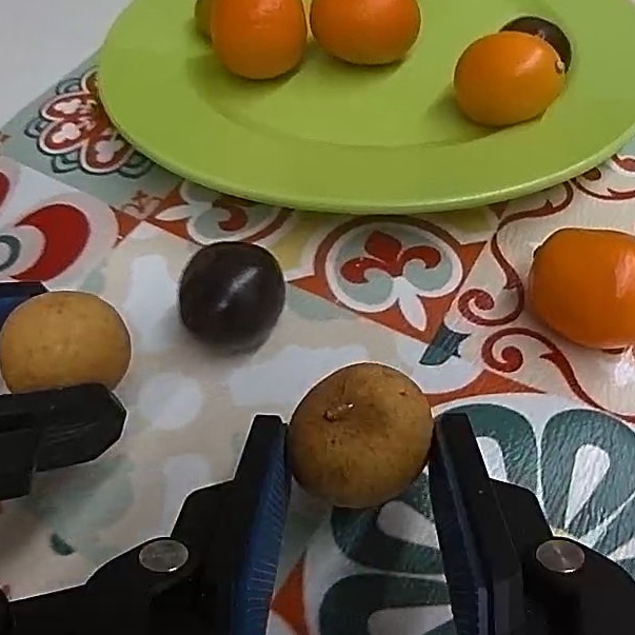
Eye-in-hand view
1. Suppose the image is a map with north at the top. Is the oval orange at (259, 31) north of the orange fruit at (593, 282)?
yes
2. For a person facing the camera, which one is on their left, the oval orange at (259, 31) or the brown round fruit at (359, 435)?
the brown round fruit
3. Suppose the picture is drawn on a screen starting at its bottom row. Which shows up first, the orange fruit at (593, 282) or the brown round fruit at (359, 435)?
the brown round fruit
4. To centre the orange fruit at (593, 282) in the shot, which way should the camera pan, right or left?
right
5. Would a hand coming straight in from the right edge of the frame pass the oval orange at (259, 31)'s horizontal position before reaching the brown round fruit at (359, 435)'s?
no
6. The orange fruit at (593, 282) would end up on which side, left or right, if the picture were turned through 360°?
right
